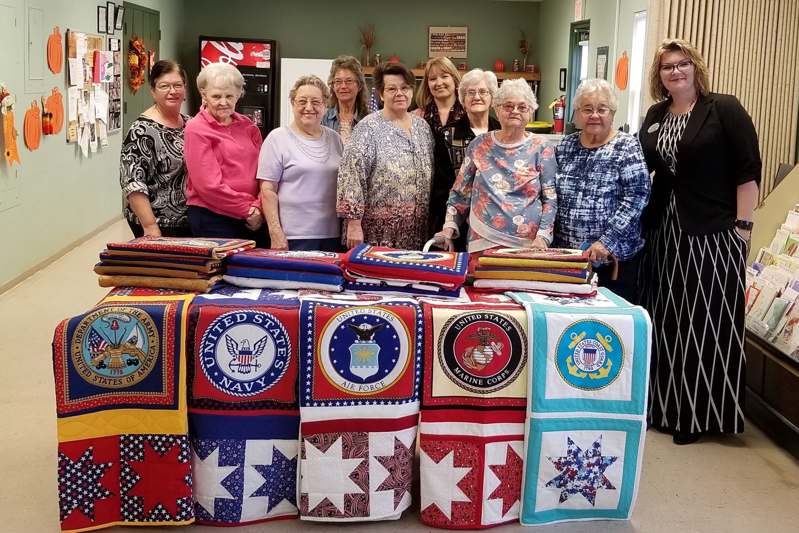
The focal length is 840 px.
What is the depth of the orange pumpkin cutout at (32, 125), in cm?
594.1
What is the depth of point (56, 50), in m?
6.375
